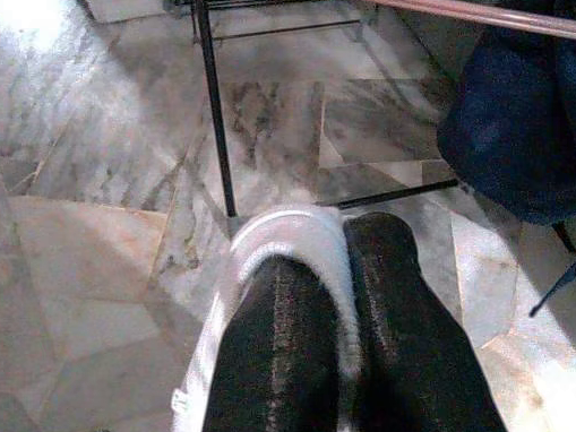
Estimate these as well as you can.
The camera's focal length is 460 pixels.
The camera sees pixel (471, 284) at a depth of 869 mm.
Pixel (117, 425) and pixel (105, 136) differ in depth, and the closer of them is pixel (117, 425).
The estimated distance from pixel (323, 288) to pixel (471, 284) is 882 mm.
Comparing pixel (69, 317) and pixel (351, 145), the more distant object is pixel (351, 145).
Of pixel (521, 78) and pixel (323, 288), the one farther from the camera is pixel (521, 78).
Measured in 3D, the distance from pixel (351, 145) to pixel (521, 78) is 581 mm.
